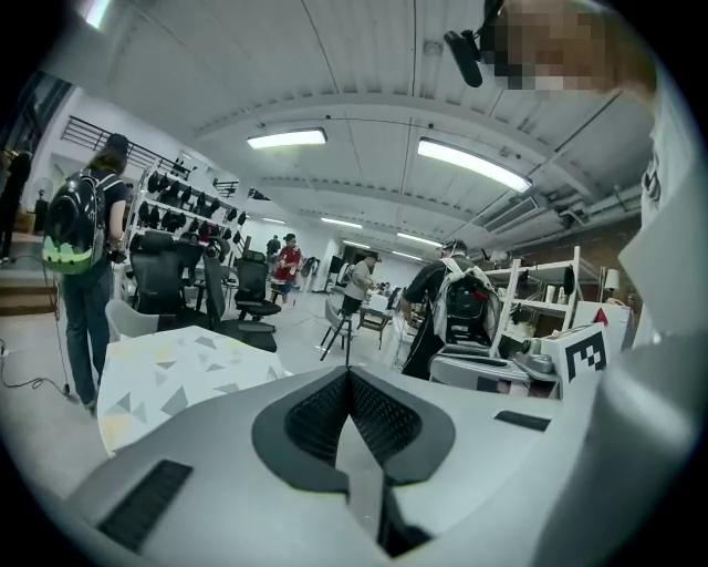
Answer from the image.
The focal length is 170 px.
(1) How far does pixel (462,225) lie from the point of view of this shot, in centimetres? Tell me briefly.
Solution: Pixel (462,225) sits 315.9 centimetres from the camera.
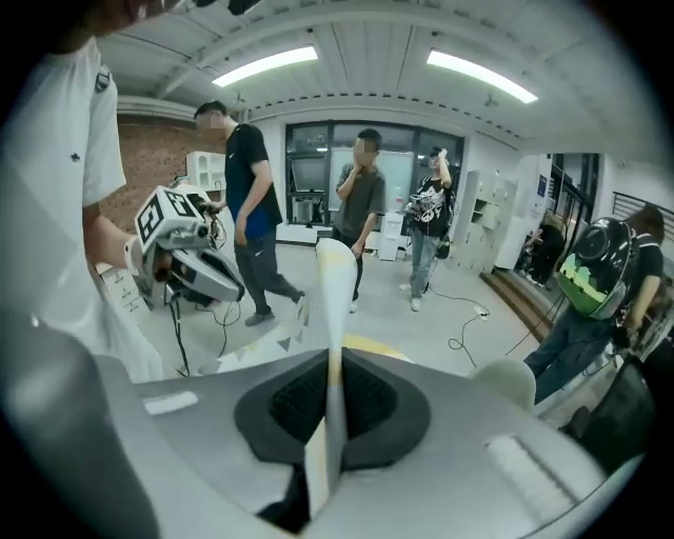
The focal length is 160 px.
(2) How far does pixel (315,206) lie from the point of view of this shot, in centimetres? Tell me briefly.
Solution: Pixel (315,206) sits 336.3 centimetres from the camera.
